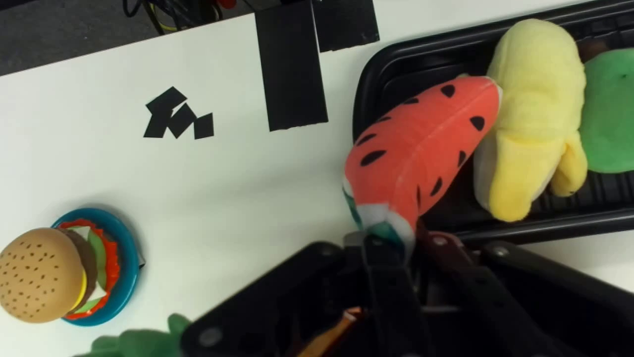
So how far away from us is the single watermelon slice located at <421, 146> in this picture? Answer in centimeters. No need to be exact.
It's about 15 cm away.

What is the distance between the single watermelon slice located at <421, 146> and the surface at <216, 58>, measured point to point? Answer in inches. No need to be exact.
9 in

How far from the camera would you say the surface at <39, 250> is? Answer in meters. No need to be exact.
Around 0.26 m.

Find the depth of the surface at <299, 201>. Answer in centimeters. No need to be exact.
Maybe 30 cm.

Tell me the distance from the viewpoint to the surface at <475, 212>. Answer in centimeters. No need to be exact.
It's roughly 27 cm from the lens.

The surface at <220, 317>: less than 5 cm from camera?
No

